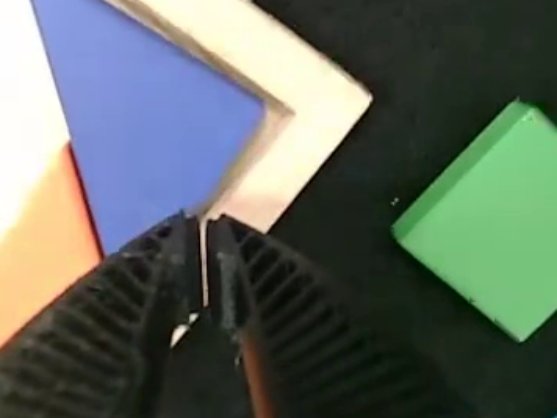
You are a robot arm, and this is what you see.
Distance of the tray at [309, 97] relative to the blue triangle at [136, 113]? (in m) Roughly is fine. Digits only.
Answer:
0.03
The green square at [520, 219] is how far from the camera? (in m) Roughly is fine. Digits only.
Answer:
0.14
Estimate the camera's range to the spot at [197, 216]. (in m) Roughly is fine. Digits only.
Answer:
0.13
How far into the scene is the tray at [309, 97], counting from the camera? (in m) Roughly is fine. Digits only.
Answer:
0.13
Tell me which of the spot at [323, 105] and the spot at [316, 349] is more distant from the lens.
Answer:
spot at [323, 105]
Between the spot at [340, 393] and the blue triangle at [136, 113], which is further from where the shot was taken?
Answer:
blue triangle at [136, 113]
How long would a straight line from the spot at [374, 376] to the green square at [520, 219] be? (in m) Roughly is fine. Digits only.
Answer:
0.06
